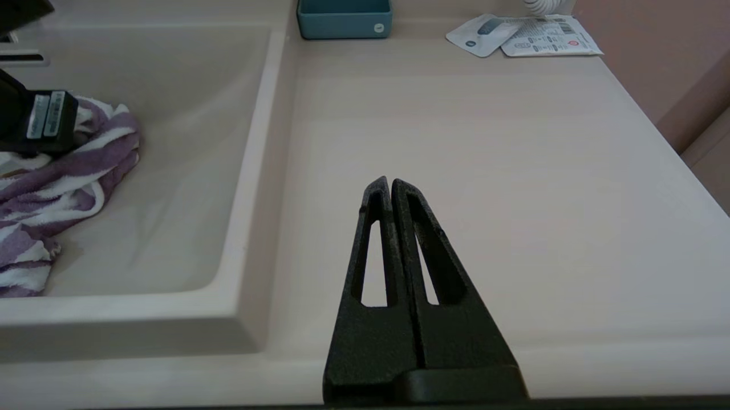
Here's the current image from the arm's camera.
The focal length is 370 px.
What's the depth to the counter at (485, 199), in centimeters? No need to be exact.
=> 32 centimeters
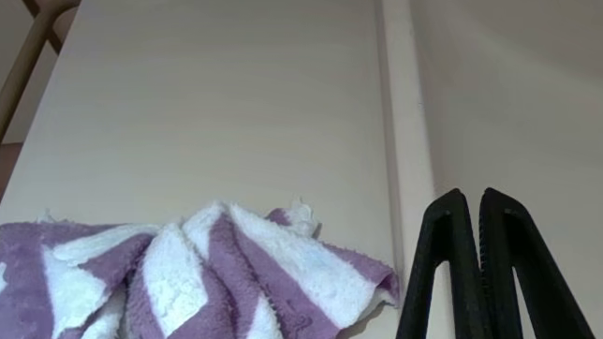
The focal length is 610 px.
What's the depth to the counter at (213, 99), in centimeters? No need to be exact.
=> 41 centimeters
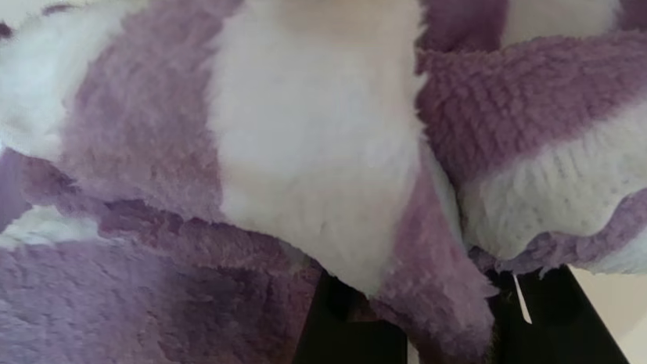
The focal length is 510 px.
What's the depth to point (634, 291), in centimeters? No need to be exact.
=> 17 centimeters
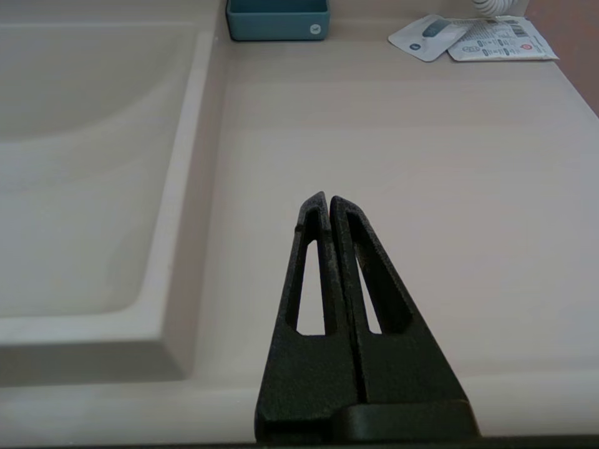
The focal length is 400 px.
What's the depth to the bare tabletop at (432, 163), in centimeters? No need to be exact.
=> 36 centimeters
